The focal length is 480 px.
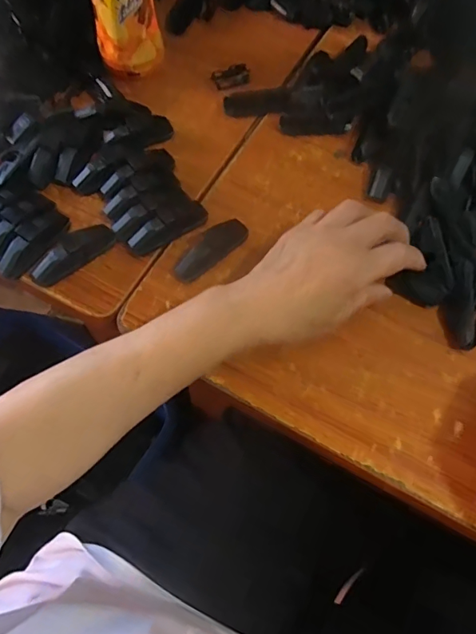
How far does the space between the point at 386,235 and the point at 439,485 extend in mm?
187

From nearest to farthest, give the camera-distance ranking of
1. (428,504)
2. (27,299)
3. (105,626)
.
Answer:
1. (105,626)
2. (428,504)
3. (27,299)

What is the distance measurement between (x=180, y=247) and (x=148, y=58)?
230 millimetres

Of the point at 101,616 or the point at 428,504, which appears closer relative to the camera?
the point at 101,616

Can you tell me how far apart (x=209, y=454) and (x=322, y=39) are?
1.584ft

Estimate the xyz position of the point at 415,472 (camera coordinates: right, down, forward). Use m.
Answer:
(0.129, 0.113, 0.348)

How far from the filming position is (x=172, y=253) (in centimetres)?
42.1

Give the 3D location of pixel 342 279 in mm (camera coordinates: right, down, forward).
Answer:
(75, -27, 345)

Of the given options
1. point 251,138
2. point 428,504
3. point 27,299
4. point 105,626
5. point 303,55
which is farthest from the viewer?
point 27,299

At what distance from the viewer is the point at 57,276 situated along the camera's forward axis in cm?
40.4

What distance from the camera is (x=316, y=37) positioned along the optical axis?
21.95 inches

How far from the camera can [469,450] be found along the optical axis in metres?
0.36

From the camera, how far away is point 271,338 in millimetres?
350

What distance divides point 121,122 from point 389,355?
1.095ft

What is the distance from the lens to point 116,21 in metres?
0.46

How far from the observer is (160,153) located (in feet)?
1.51

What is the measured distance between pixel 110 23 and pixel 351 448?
17.71 inches

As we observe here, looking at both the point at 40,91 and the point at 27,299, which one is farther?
the point at 27,299

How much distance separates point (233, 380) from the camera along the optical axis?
37.3 centimetres

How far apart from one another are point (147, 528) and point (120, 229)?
10.59 inches

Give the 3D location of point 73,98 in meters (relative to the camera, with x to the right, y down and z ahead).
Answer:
(-0.175, -0.231, 0.507)

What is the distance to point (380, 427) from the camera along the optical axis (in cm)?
36.3

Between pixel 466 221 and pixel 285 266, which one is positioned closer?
pixel 285 266
